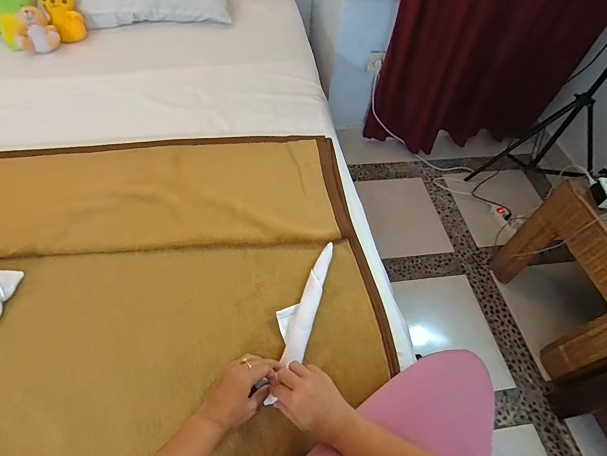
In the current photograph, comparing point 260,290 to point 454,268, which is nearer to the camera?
point 260,290

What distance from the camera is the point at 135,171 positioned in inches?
31.94

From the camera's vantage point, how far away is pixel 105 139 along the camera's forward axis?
0.92 m

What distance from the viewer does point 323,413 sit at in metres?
0.51

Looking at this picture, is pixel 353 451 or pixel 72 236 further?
pixel 72 236

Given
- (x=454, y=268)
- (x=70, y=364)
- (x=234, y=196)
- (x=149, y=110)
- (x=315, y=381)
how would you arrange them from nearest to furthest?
(x=315, y=381) → (x=70, y=364) → (x=234, y=196) → (x=149, y=110) → (x=454, y=268)

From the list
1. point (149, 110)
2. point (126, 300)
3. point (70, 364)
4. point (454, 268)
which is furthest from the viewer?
point (454, 268)

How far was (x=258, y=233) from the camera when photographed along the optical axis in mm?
739

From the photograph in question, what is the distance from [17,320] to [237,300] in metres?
0.38

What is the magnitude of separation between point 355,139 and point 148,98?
3.192ft

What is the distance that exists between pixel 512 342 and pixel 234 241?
104.6cm

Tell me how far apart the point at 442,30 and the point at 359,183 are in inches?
24.65

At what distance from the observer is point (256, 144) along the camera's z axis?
2.853ft

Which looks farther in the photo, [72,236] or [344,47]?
[344,47]

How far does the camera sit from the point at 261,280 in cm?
69.3

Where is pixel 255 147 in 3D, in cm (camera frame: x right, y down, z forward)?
(-11.5, -19.1, 86.6)

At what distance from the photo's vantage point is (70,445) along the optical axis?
21.01 inches

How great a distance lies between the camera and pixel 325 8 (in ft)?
4.93

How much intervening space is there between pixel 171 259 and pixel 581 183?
1117 millimetres

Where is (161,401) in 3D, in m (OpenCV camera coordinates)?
(-0.224, 0.274, 0.574)

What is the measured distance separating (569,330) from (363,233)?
118.8 cm

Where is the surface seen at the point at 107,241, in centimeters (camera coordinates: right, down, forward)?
(-38.8, 2.8, 72.0)

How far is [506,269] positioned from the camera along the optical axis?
1315 mm
